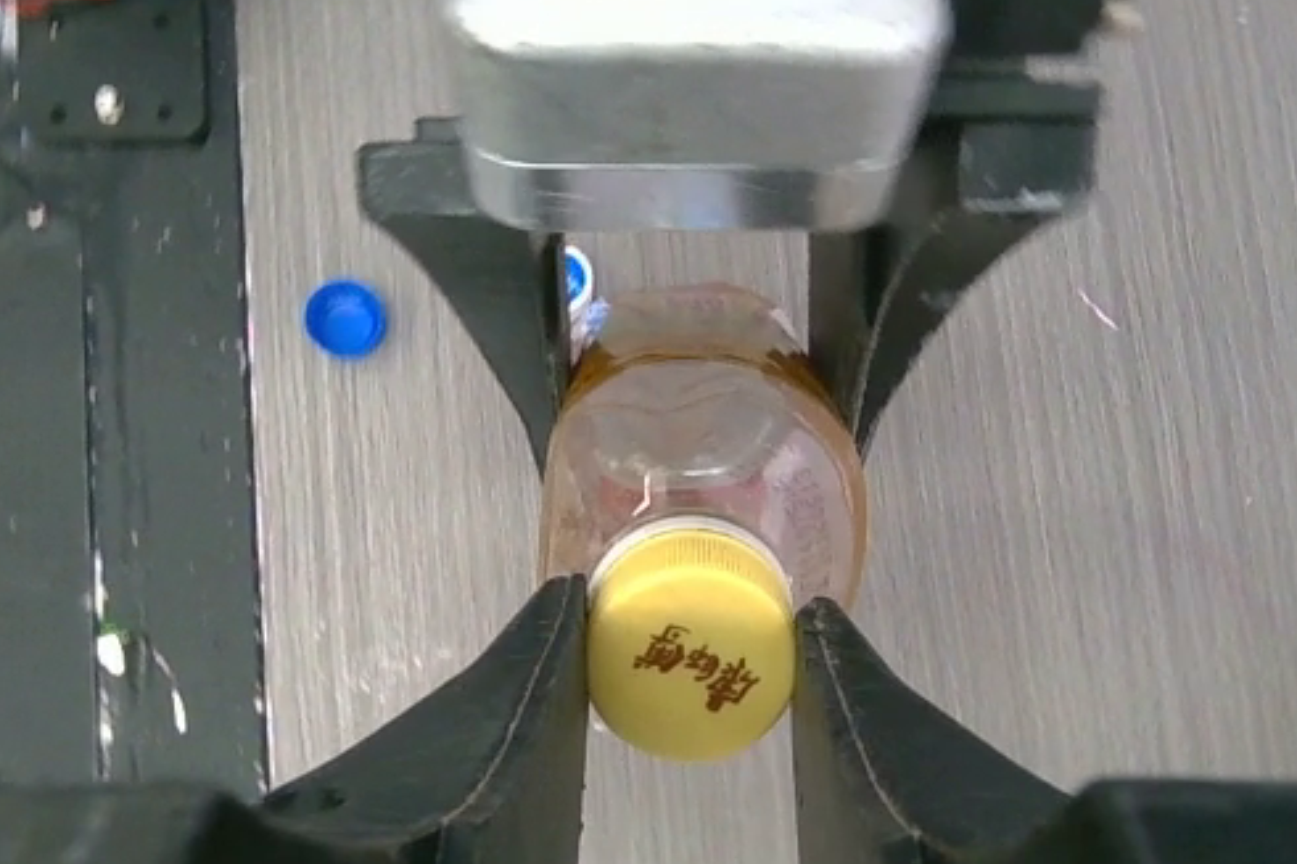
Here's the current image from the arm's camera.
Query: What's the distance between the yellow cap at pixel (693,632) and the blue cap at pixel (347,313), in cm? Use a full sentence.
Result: A straight line from the yellow cap at pixel (693,632) to the blue cap at pixel (347,313) would be 32.6 cm long.
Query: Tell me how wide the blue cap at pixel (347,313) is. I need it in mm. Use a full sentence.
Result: The blue cap at pixel (347,313) has a width of 31 mm.
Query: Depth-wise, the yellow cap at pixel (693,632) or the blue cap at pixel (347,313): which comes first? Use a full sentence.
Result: Comparing how far the yellow cap at pixel (693,632) and the blue cap at pixel (347,313) are from the camera, the nearer is the yellow cap.
